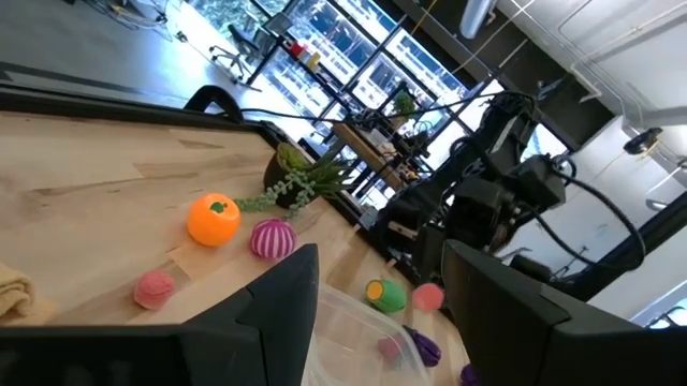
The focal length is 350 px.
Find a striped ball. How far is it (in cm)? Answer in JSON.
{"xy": [273, 239], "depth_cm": 40.9}
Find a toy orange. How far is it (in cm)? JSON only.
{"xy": [213, 221], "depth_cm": 34.7}
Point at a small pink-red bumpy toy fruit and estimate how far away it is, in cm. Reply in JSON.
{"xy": [154, 290], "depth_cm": 26.1}
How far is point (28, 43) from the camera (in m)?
2.11
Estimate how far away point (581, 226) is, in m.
4.26
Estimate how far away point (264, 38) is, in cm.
404.2
